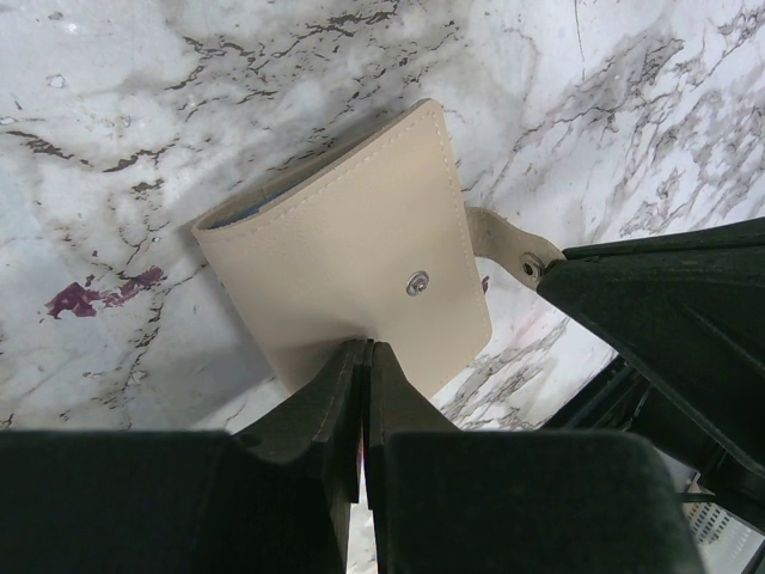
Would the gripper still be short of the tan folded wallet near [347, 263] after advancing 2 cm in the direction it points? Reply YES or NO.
NO.
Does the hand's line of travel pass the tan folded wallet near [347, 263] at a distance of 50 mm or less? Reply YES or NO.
YES.
